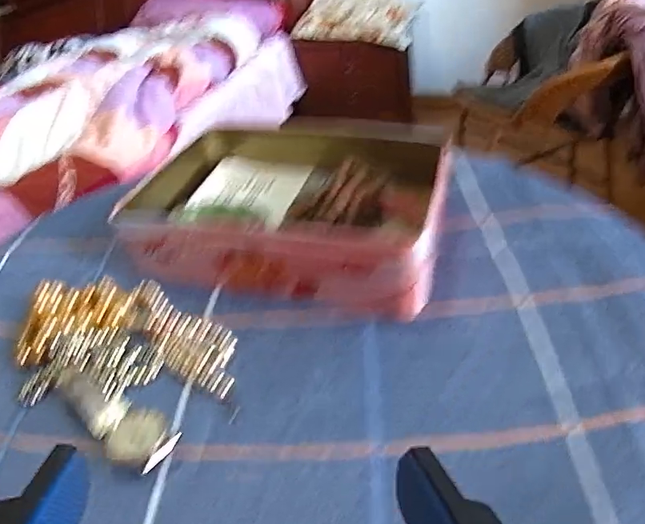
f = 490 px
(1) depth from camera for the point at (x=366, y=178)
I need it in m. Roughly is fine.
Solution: 0.33 m.
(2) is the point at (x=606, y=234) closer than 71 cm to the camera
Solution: Yep.
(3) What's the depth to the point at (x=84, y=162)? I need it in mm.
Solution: 708 mm.
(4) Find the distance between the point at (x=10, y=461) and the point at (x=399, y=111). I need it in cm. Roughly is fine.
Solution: 218 cm.
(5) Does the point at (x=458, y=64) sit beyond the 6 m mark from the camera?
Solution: Nope.
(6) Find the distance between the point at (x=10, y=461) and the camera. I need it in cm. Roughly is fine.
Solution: 19 cm.
